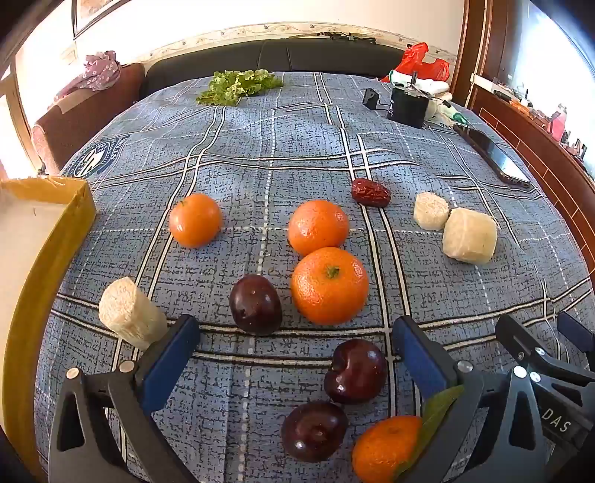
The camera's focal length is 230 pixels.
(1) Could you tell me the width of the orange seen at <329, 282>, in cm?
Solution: 3.6 cm
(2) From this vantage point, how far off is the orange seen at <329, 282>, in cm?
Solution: 9.6 cm
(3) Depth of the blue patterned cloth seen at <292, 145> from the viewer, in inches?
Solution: 8.2 in
